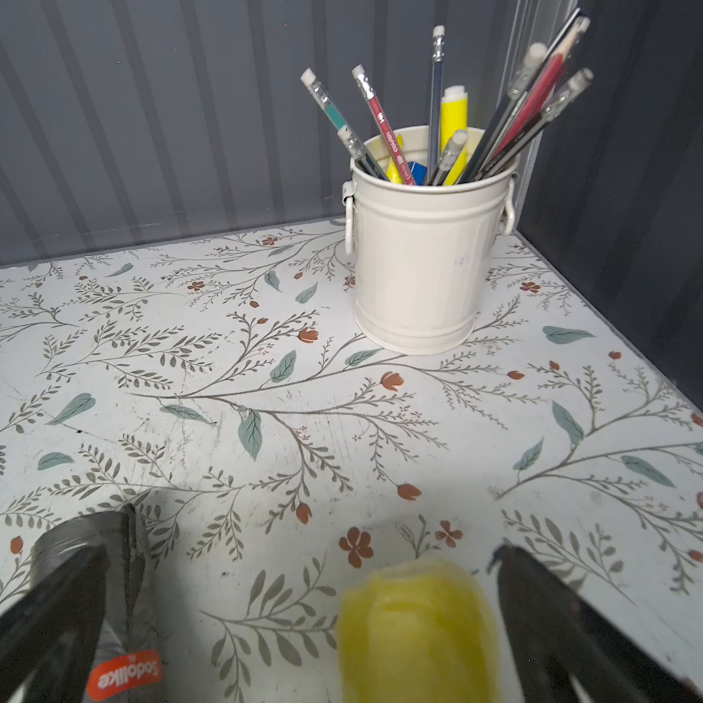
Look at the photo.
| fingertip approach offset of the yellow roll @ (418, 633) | 1.6 centimeters |
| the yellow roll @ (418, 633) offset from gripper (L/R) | right: 3.8 centimeters |
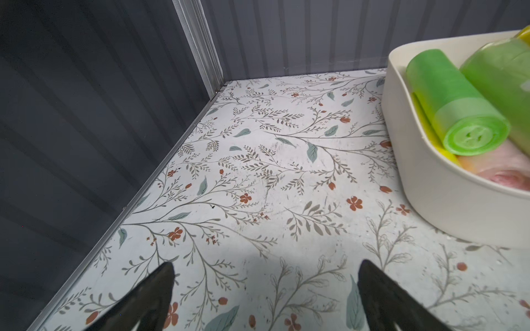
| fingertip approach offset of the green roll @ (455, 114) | 10.1 centimeters |
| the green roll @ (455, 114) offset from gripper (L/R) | right: 16.7 centimeters |
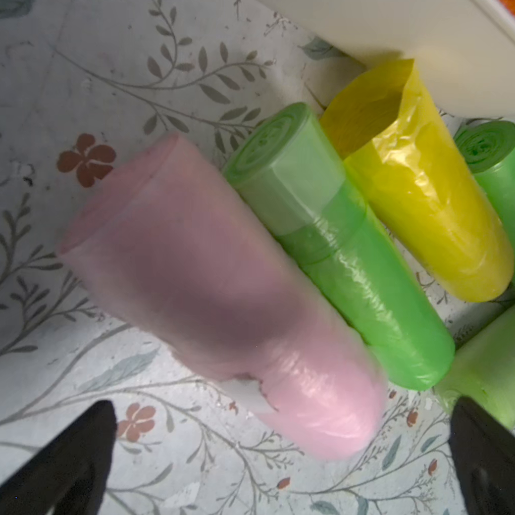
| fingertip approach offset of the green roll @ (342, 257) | 4.8 centimeters |
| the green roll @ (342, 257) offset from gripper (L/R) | right: 2.4 centimeters |
